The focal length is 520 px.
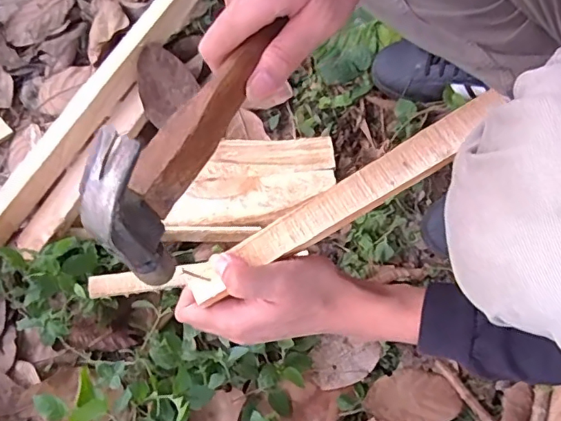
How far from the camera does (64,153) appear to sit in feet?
2.095

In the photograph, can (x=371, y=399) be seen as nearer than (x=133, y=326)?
Yes

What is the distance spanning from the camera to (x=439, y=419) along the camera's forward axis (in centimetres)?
53.6

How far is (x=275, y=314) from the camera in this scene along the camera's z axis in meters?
0.354

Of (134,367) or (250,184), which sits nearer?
(134,367)

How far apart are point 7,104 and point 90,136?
0.193 meters

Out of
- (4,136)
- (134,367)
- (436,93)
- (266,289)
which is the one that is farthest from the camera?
(4,136)

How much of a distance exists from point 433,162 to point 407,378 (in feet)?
0.981

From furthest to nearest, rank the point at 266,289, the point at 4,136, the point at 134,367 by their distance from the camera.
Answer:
the point at 4,136
the point at 134,367
the point at 266,289

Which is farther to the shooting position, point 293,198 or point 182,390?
point 293,198

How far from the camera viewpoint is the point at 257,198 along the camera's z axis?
2.094 feet

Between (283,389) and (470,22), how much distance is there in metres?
0.425

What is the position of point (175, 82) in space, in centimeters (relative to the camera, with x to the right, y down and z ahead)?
(-14.1, -17.1, 68.9)

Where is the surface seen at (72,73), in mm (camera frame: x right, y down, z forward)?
(-304, -200, 755)

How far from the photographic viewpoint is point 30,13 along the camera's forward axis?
2.622ft

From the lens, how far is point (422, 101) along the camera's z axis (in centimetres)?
63.9

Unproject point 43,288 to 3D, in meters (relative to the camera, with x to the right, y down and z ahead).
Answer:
(-0.249, 0.082, 0.543)

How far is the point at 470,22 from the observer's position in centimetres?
50.4

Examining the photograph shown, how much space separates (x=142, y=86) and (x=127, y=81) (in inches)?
0.95

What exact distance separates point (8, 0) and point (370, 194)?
748 millimetres

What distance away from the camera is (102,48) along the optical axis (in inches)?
29.81

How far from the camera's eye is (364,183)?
36.4cm

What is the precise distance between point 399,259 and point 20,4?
697mm
